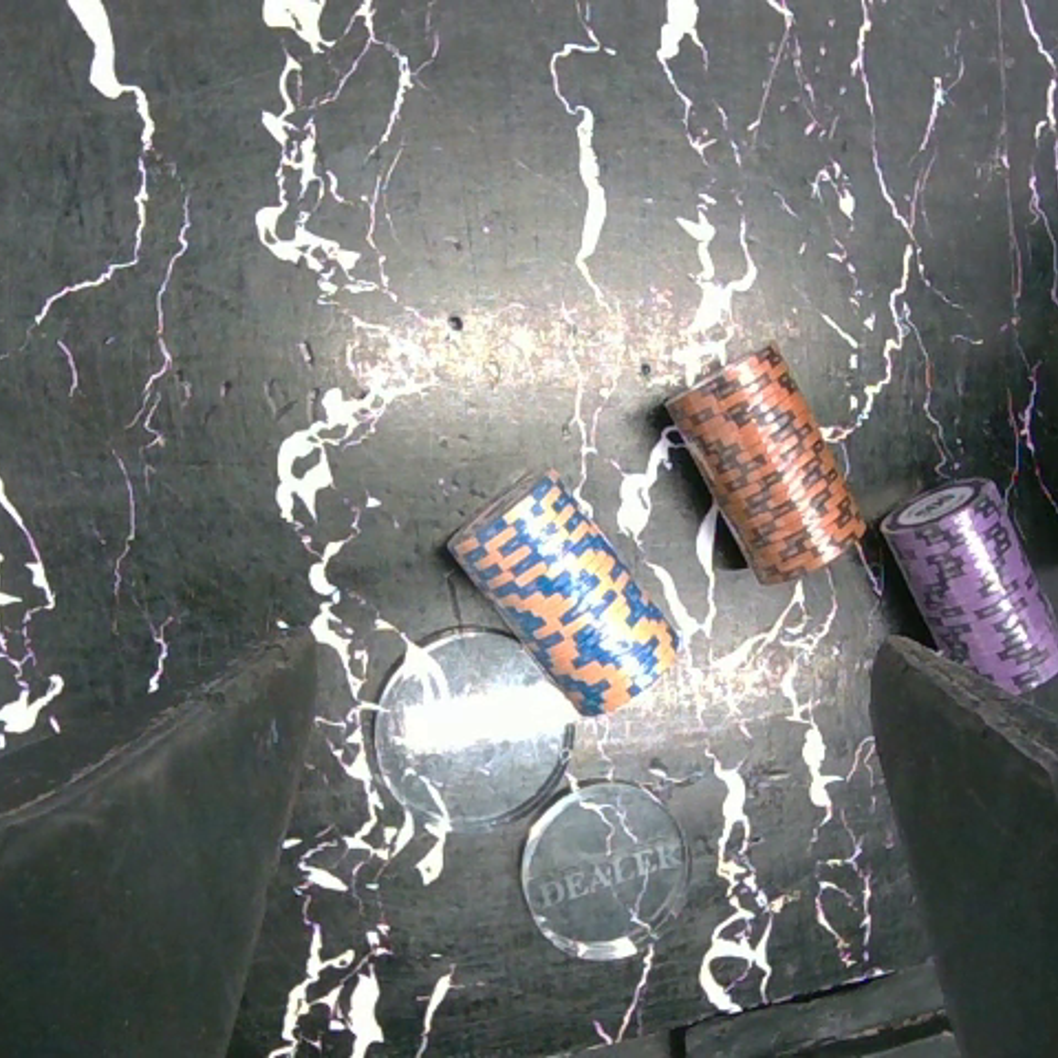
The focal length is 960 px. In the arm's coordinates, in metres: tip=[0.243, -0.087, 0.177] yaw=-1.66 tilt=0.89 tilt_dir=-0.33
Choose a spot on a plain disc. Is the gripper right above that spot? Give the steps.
Plain disc: at (470, 726)
Going straight down, the gripper lands at: (452, 580)
Gap right in the picture ≈ 0.005 m
Gap up in the picture ≈ -0.047 m
Picture right, in the arm's axes = (cos(yaw), sin(yaw)) = (cos(-1.66), sin(-1.66)) = (-0.089, -0.996)
Picture up, in the arm's axes = (-sin(yaw), cos(yaw)) = (0.996, -0.089)
Move = gap right * picture right + gap up * picture up = 0.005 * (-0.089, -0.996) + (-0.047) * (0.996, -0.089) = (-0.047, -0.001) m
Goal = tip + move = (0.243, -0.087) + (-0.047, -0.001) = (0.196, -0.088) m
Length of the move = sqrt((-0.047)^2 + (-0.001)^2) = 0.047 m
Lined up (within 0.02 m)? 0.047 >= 0.02, so no
